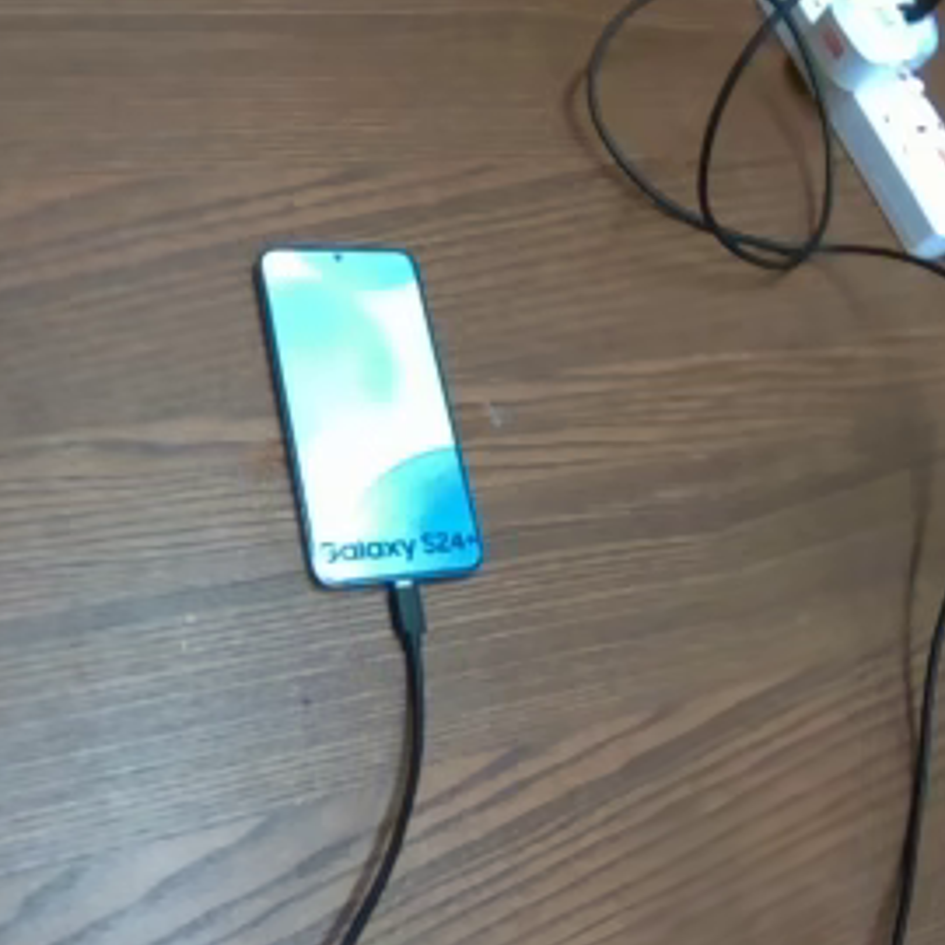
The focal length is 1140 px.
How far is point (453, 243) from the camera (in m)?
0.549
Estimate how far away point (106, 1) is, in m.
0.535
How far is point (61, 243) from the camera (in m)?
0.480
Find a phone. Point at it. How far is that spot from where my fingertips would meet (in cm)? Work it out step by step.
Where the fingertips would meet: at (397, 933), depth ≈ 9.5 cm
Phone: at (386, 509), depth ≈ 47.6 cm
Ahead = object depth − fingertip depth = 47.6 − 9.5 = 38.1 cm
Right of the fingertips ≈ -0.8 cm
Down from the fingertips ≈ -4.3 cm
Straight-line distance = √(ahead² + right² + down²) = √(38.1² + (-0.8)² + (-4.3)²) = 38.4 cm
